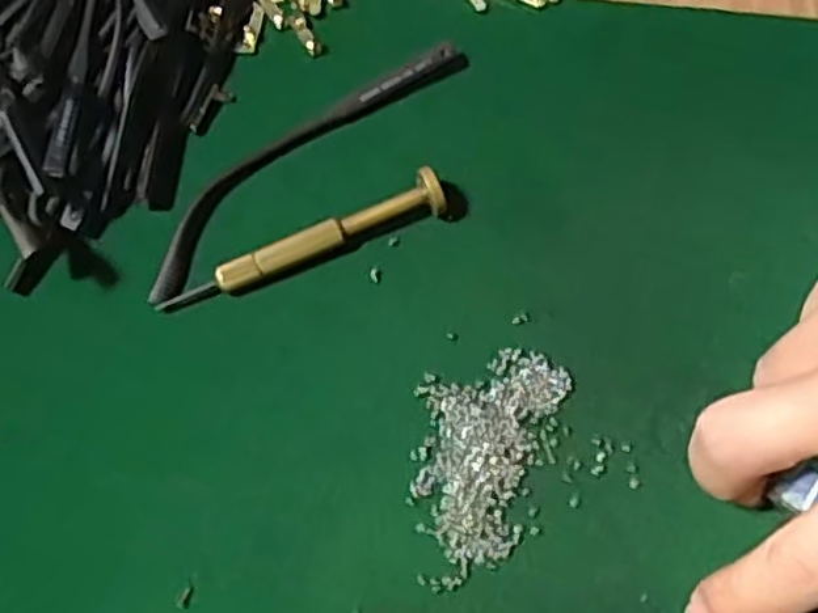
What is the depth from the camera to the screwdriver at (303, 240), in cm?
26.9
